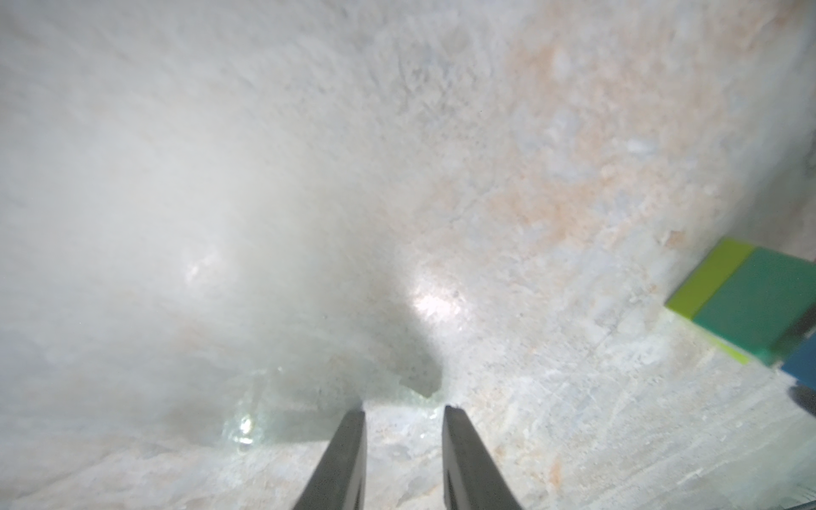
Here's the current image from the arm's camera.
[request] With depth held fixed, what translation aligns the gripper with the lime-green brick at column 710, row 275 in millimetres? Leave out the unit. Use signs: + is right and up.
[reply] [116, 35]
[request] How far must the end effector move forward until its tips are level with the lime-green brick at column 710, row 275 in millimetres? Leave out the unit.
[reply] 31
